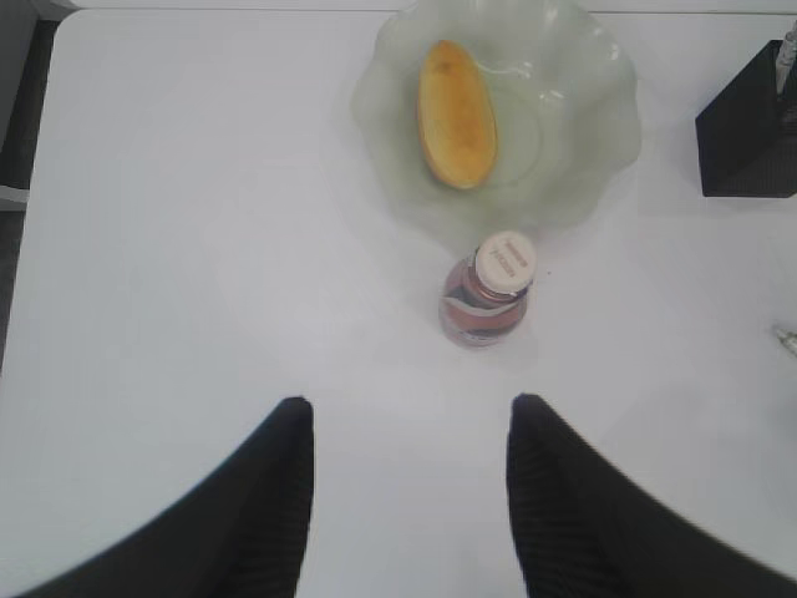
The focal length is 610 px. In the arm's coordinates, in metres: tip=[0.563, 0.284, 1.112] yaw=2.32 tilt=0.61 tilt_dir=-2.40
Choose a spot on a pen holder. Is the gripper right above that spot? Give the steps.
Pen holder: at (749, 125)
Spot straight below the gripper: (398, 433)
Offset right in the image ≈ 0.245 m
Offset up in the image ≈ 0.217 m
Image right, in the arm's axes = (cos(yaw), sin(yaw)) = (cos(2.32), sin(2.32)) = (-0.681, 0.732)
Image up, in the arm's axes = (-sin(yaw), cos(yaw)) = (-0.732, -0.681)
Move = offset right × image right + offset up × image up = 0.245 × (-0.681, 0.732) + 0.217 × (-0.732, -0.681) = (-0.326, 0.032) m
Target = tip + move = (0.563, 0.284) + (-0.326, 0.032) = (0.237, 0.316) m
Length of the move = √((-0.326)² + 0.032²) = 0.328 m
Lined up (within 0.02 m)? 0.328 ≥ 0.02, so no
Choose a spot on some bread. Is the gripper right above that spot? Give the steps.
Bread: at (455, 111)
Spot straight below the gripper: (398, 433)
Offset right in the image ≈ 0.038 m
Offset up in the image ≈ 0.232 m
Image right, in the arm's axes = (cos(yaw), sin(yaw)) = (cos(2.32), sin(2.32)) = (-0.681, 0.732)
Image up, in the arm's axes = (-sin(yaw), cos(yaw)) = (-0.732, -0.681)
Move = offset right × image right + offset up × image up = 0.038 × (-0.681, 0.732) + 0.232 × (-0.732, -0.681) = (-0.196, -0.130) m
Target = tip + move = (0.563, 0.284) + (-0.196, -0.130) = (0.367, 0.154) m
Length of the move = √((-0.196)² + (-0.130)²) = 0.235 m
Lined up (within 0.02 m)? 0.235 ≥ 0.02, so no
